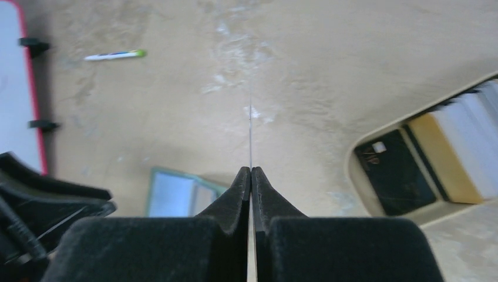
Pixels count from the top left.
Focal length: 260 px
**I'm wondering how far the black card at pixel (400,185) is from the tan tray at pixel (441,208).**
About 42 mm, straight-line.

**What's the end-to-end length of the black card at pixel (400,185)?**
My estimate is 85 mm.

**Quick check: width of the black card at pixel (400,185)?**
I'd say 50 mm.

**How much distance separates the camera from the tan tray at pixel (441,208)?**
249 mm.

**What is the depth value of the black card at pixel (400,185)?**
Roughly 275 mm.

